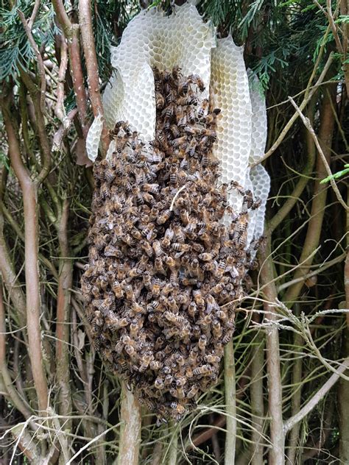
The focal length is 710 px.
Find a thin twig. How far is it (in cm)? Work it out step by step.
Pixel: (296, 113)
Endpoints: (252, 166), (333, 57)
Size in the image = √((333 - 252)² + (166 - 57)²) = 136 px
True size ≈ 11.5 cm
Depth = focal length × true size / size in the image = 710 × 11.5 / 136 = 60.0 cm
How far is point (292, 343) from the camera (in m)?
0.768
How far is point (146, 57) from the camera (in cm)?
61.9
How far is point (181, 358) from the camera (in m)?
0.559
